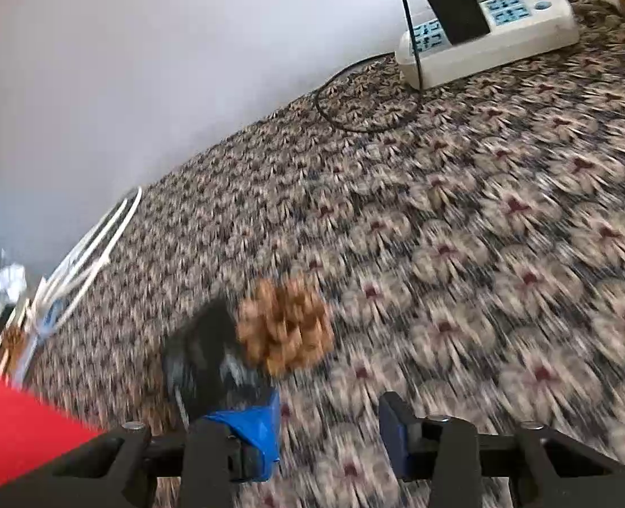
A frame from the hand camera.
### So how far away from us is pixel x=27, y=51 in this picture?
Relative to the camera, pixel x=27, y=51 sits at a depth of 47.3 cm.

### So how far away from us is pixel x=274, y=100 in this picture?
Relative to the camera, pixel x=274, y=100 sits at a depth of 51.3 cm.

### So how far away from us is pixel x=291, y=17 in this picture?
Relative to the camera, pixel x=291, y=17 sits at a depth of 43.2 cm.

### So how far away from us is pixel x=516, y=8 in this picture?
Relative to the camera, pixel x=516, y=8 sits at a depth of 28.6 cm.

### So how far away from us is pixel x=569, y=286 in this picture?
Relative to the camera, pixel x=569, y=286 sits at a depth of 16.5 cm.

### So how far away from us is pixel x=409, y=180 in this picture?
Relative to the camera, pixel x=409, y=180 sits at a depth of 27.6 cm.

